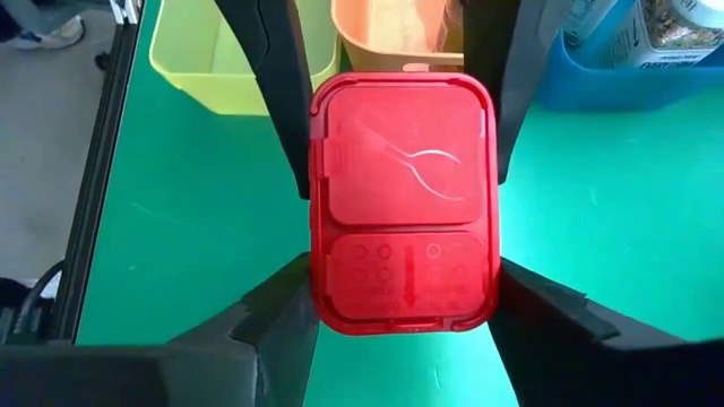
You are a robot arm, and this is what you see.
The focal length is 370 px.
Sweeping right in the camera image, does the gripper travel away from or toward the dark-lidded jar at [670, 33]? toward
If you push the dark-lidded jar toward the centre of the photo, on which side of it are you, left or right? right
